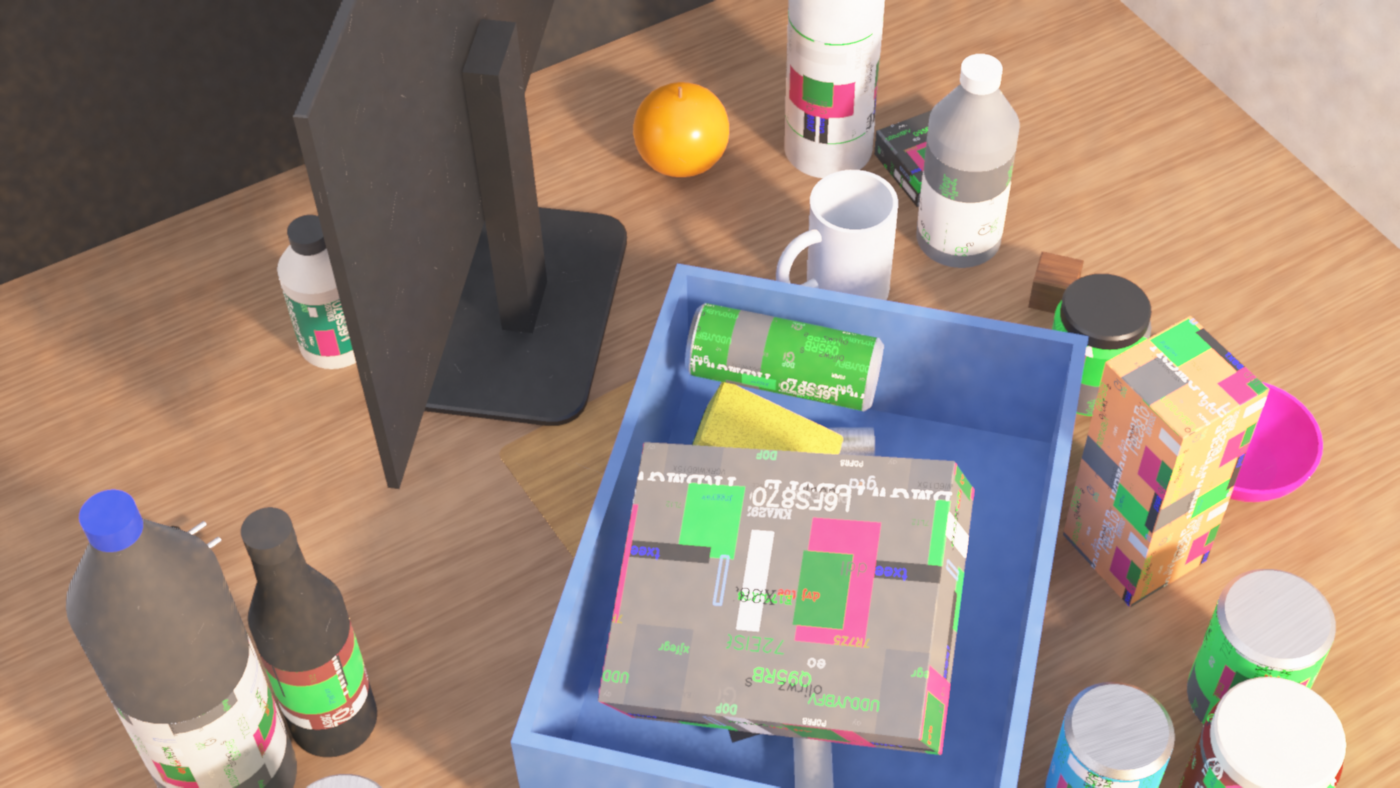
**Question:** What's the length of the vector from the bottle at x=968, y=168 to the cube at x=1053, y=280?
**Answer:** 115 millimetres

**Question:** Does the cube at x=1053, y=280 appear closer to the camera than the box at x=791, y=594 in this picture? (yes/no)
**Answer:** No

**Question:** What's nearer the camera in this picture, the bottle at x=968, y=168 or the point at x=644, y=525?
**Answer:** The point at x=644, y=525

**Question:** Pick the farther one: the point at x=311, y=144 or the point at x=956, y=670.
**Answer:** The point at x=956, y=670

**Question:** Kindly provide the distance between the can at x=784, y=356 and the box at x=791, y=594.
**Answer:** 211 millimetres

